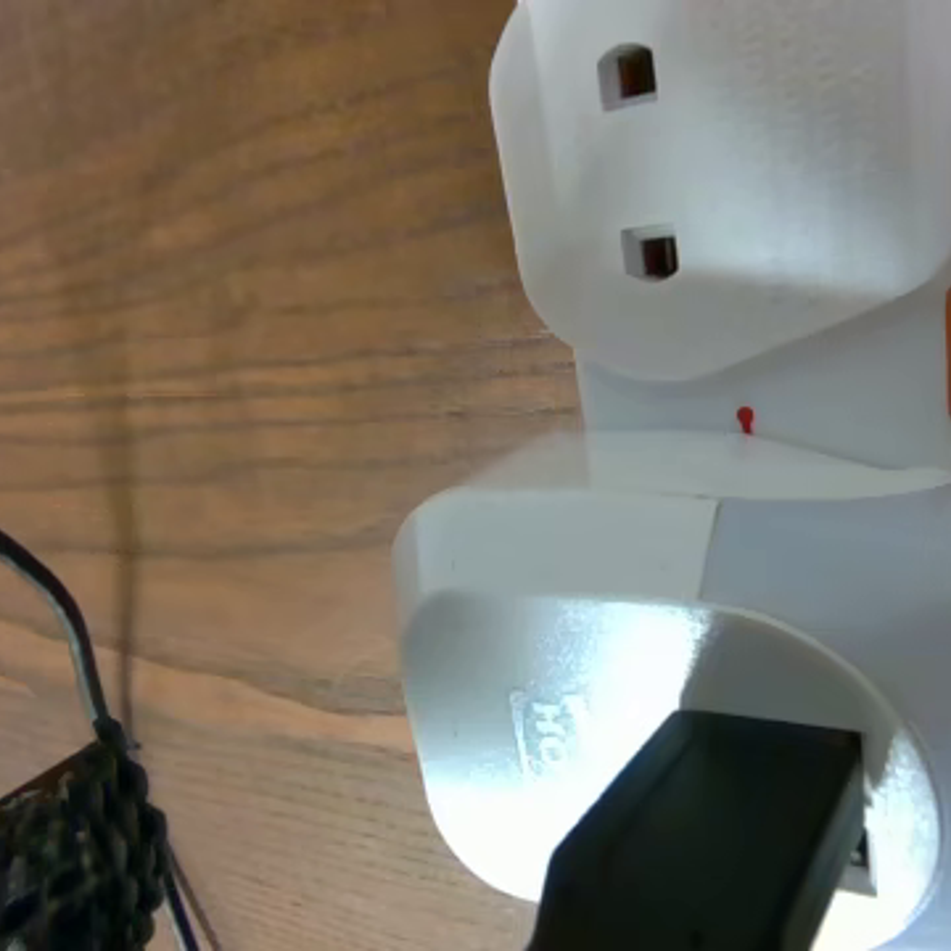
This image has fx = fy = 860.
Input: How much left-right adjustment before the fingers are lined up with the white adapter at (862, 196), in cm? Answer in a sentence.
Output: Measured sideways from the fingers, the position of the white adapter at (862, 196) is 3.1 cm right.
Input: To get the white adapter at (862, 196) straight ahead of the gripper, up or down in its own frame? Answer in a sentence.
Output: In the gripper frame, the vertical direction toward the white adapter at (862, 196) is up.
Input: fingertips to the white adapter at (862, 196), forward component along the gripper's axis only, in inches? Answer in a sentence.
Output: Along the gripper's pointing direction, the white adapter at (862, 196) lies ahead of the fingertips by 0.6 in.
